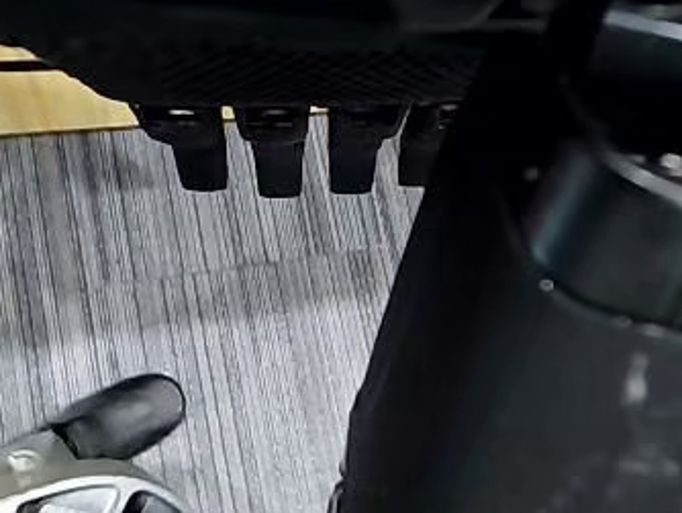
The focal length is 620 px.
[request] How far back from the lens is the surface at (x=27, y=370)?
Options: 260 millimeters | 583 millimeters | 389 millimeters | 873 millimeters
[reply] 583 millimeters
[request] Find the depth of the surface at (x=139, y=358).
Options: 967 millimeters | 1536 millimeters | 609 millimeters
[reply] 609 millimeters
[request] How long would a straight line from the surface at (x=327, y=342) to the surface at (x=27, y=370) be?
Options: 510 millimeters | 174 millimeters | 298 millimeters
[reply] 298 millimeters
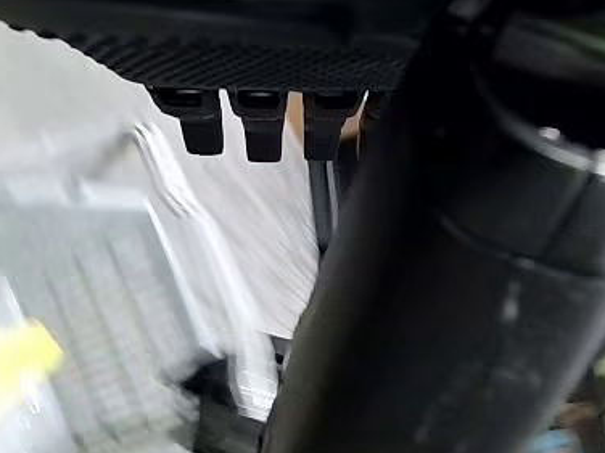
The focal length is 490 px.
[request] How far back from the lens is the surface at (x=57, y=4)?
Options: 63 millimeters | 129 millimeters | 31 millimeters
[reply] 63 millimeters
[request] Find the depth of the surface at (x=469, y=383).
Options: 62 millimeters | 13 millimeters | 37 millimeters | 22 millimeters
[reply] 62 millimeters
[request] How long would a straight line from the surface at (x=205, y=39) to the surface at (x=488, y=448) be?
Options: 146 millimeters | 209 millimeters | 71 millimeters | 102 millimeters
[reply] 71 millimeters
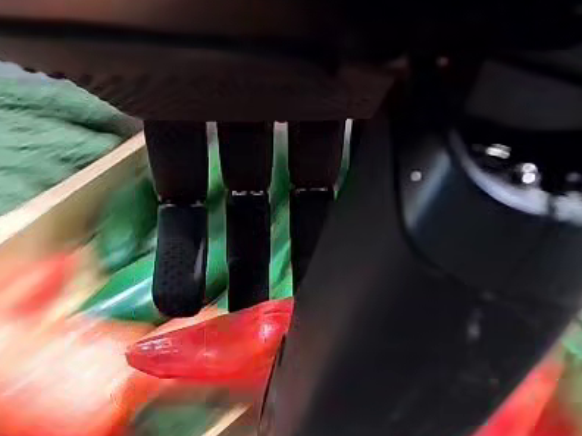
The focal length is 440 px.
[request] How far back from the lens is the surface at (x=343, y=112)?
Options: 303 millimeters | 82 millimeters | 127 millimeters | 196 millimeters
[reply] 82 millimeters
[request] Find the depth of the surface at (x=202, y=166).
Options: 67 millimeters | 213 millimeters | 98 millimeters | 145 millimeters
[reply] 145 millimeters
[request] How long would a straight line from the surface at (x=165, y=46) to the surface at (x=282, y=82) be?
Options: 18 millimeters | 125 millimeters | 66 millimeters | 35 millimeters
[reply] 18 millimeters
